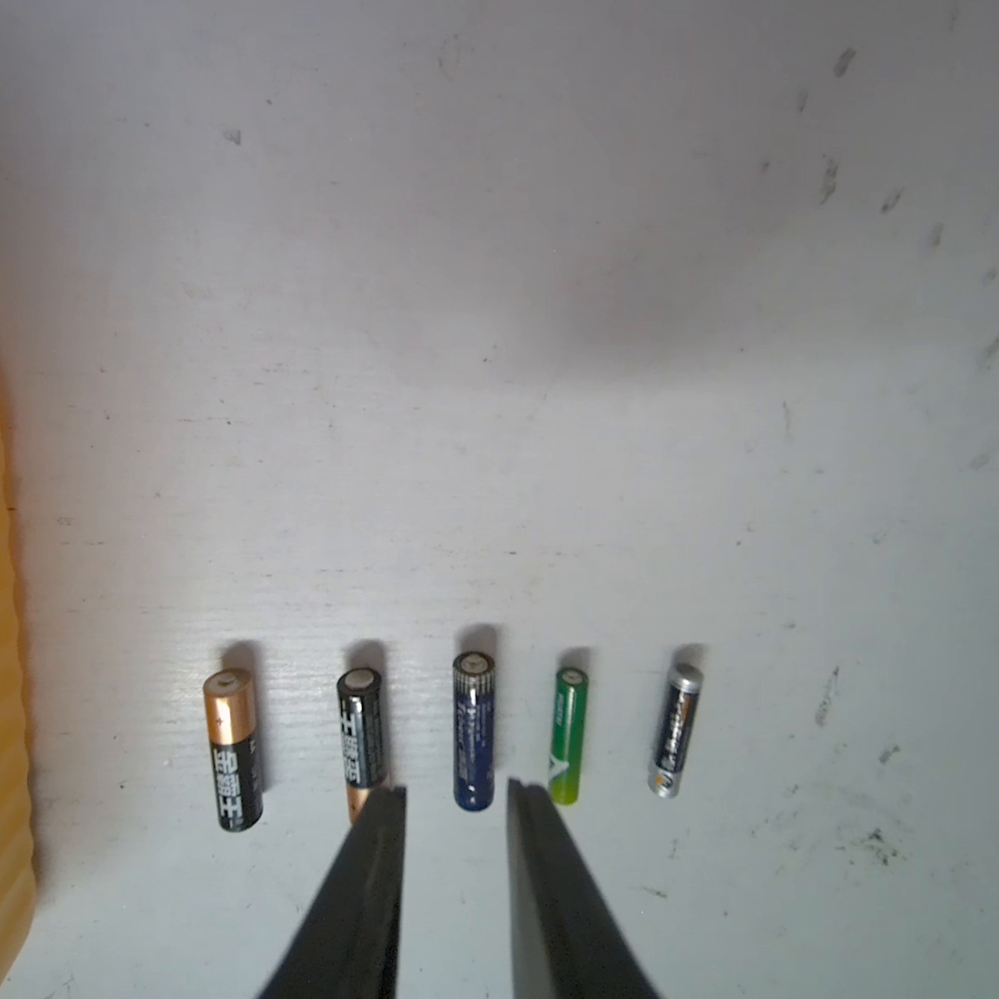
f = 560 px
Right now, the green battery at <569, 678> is 9 cm from the gripper tips.
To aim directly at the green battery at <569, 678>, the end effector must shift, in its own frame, down.
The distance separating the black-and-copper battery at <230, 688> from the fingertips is 10 cm.
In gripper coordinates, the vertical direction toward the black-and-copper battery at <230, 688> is down.
